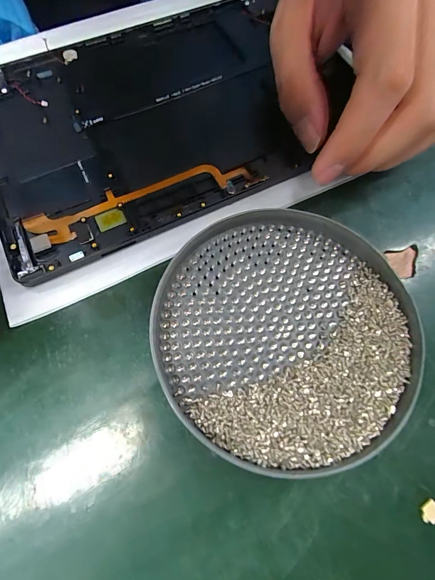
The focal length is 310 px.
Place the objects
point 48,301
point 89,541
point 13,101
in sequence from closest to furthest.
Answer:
point 89,541 → point 48,301 → point 13,101

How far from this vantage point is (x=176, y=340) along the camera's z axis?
0.14 m

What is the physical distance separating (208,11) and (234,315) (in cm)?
23.6

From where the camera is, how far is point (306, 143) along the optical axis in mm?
166

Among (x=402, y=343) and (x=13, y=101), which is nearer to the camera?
(x=402, y=343)

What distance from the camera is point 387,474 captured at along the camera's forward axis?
0.422ft

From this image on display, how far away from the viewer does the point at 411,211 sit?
170mm

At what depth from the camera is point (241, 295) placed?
0.15 metres

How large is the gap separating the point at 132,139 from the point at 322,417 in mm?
184

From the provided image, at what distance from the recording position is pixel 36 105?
192 mm

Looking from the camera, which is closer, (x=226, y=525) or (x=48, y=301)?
(x=226, y=525)

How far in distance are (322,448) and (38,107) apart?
0.24 m

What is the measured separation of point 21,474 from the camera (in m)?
0.13

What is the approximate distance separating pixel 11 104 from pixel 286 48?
0.17 m

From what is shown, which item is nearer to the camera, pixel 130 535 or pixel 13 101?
pixel 130 535

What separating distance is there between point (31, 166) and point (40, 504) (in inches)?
6.74

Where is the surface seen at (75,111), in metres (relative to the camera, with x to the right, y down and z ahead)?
(-0.089, -0.112, 0.192)

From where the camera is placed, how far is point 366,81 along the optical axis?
0.13 m

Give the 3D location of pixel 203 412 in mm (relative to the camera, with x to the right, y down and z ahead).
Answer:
(-6, 50, 128)

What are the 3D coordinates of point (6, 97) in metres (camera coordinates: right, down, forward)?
(-0.133, -0.122, 0.193)

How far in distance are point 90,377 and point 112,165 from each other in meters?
0.12

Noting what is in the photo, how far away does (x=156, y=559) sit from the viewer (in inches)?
4.71

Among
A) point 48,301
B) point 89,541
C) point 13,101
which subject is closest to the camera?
point 89,541
